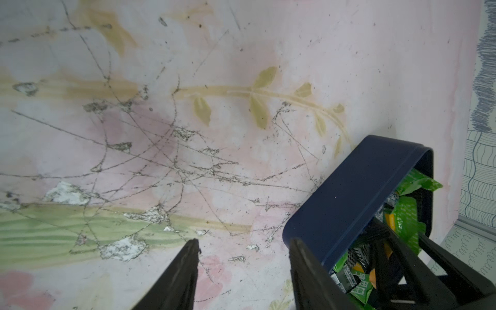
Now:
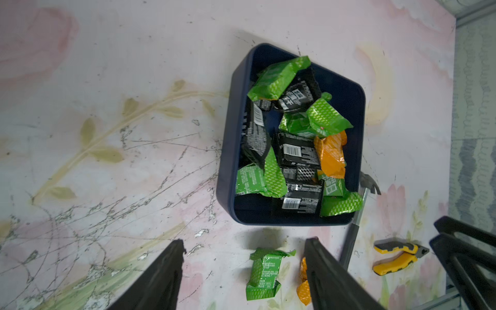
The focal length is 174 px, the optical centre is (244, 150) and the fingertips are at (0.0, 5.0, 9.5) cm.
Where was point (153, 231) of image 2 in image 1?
[227, 215]
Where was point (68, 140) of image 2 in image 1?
[247, 69]
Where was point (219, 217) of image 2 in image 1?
[273, 243]
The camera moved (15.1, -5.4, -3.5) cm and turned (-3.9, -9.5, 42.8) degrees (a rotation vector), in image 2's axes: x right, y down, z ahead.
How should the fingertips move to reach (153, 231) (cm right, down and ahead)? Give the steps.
Match in image 1: (227, 215)
Lens distortion: small
Without the rotation = (227, 215) rotated by (3.9, 9.5, -42.8) degrees = (298, 188)
Parallax in x = 298 − 153 = 145 px
Pixels from centre = 298 − 244 = 54 px
Depth = (focal length × move right − pixels from centre × move ahead) ÷ parallax = (174 × 15.1 − 54 × (-3.5)) ÷ 145 = (2627.4 − (-189)) ÷ 145 = 2816.4 ÷ 145 = 19.4 cm
Right of the camera ≈ -10.1 cm
Down from the camera ≈ 8.5 cm
Offset = (right, down, depth) − fingertips = (-10.1, 8.5, 19.4) − (0.0, 5.0, 9.5) = (-10.1, 3.5, 9.9) cm
Between the fingers? no
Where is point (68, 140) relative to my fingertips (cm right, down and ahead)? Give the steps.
Match in image 1: (247, 69)
Lens distortion: small
Without the rotation = (247, 69) rotated by (3.9, 9.5, -42.8) degrees = (212, 66)
Parallax in x = 212 − 68 = 144 px
Pixels from centre = 212 − 244 = -32 px
Depth = (focal length × move right − pixels from centre × move ahead) ÷ parallax = (174 × 15.1 − (-32) × (-3.5)) ÷ 144 = (2627.4 − 112) ÷ 144 = 2515.4 ÷ 144 = 17.5 cm
Right of the camera = (x − centre x) × depth ÷ focal length = (68 − 244) × 17.5 ÷ 174 = -17.7 cm
Down from the camera = (y − centre y) × depth ÷ focal length = (140 − 150) × 17.5 ÷ 174 = -1.0 cm
Offset = (right, down, depth) − fingertips = (-17.7, -1.0, 17.5) − (0.0, 5.0, 9.5) = (-17.7, -6.0, 8.0) cm
Between the fingers? no
